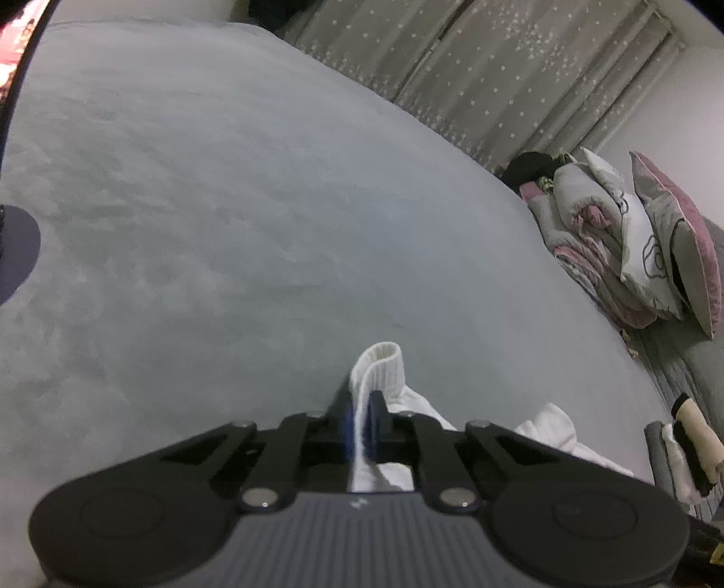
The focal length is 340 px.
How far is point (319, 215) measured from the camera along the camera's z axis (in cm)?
28.2

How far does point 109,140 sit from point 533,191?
185.4 cm

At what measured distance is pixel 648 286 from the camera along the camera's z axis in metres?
0.724

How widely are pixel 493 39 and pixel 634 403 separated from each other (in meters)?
2.297

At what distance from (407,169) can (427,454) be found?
1.785 feet

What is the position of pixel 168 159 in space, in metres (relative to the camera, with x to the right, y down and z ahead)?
(-0.155, -0.126, 0.219)

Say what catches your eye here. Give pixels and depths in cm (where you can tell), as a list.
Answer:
- curtains (453, 68): 175.3 cm
- grey bed (226, 203): 22.5 cm
- white garment (549, 427)

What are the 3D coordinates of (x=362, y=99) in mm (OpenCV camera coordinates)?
(4, -634, 845)

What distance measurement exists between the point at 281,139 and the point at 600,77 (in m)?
2.546

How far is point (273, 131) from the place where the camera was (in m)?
0.354

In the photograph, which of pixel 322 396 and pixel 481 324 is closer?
pixel 322 396

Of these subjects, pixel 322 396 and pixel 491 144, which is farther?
pixel 491 144

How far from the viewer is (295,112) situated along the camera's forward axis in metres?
0.447

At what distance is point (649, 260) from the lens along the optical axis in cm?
71.8

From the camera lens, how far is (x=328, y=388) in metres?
0.177

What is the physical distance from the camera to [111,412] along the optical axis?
0.105m

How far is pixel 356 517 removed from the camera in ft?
0.179

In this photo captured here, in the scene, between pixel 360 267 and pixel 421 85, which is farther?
pixel 421 85
